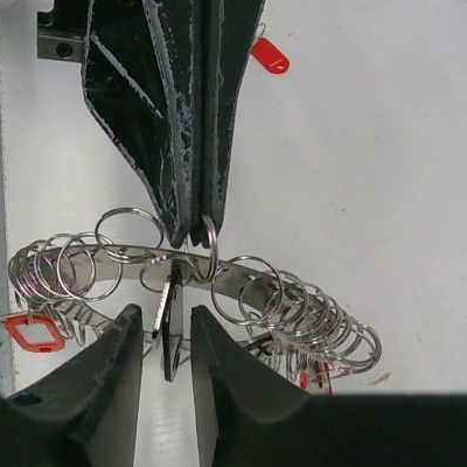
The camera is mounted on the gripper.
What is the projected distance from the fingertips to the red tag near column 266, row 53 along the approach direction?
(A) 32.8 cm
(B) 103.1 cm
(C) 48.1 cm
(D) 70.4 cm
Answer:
(A)
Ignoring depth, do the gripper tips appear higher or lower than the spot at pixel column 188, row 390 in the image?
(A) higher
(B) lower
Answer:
(A)
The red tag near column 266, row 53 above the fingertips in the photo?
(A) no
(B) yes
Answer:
(B)
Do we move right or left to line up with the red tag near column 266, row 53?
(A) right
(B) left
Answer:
(A)
